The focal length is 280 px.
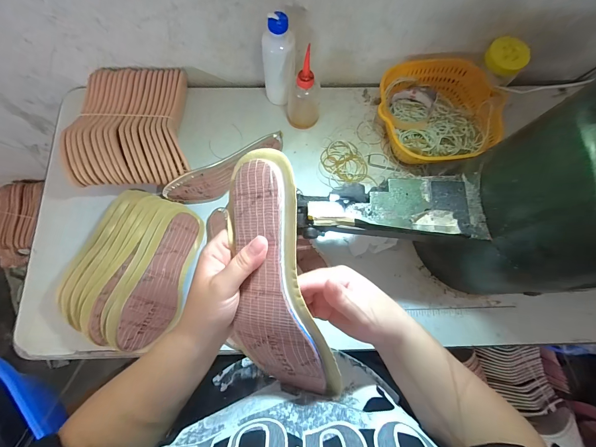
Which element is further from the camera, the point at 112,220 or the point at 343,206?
the point at 112,220

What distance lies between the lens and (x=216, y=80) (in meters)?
0.582

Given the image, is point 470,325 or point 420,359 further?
point 470,325

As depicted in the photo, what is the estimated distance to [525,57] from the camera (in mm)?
482

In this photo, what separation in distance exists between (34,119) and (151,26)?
0.452m

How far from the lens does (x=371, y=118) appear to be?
1.906 ft

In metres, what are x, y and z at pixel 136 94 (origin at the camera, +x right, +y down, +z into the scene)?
(-0.305, -0.243, 0.533)

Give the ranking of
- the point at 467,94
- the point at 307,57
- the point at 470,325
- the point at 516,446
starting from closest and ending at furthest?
1. the point at 516,446
2. the point at 307,57
3. the point at 470,325
4. the point at 467,94

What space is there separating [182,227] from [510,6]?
2.153 ft

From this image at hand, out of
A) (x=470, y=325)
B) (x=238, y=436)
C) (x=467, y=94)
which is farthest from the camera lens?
(x=467, y=94)

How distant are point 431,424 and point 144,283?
426 millimetres

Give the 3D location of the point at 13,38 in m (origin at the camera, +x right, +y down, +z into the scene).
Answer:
(-0.481, -0.314, 0.480)

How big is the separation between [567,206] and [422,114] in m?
0.321

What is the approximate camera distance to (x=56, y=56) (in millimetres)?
516

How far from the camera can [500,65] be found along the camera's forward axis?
1.623ft

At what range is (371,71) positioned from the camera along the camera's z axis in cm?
56.7

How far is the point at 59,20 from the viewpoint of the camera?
17.76 inches

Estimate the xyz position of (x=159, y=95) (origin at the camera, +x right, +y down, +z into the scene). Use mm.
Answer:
(-263, -243, 538)

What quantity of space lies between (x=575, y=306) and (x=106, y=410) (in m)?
0.810

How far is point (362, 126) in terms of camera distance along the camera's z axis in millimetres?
578

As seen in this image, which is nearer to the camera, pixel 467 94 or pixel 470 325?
pixel 470 325

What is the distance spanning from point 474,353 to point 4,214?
165.0cm

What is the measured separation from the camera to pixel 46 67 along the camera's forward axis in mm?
535
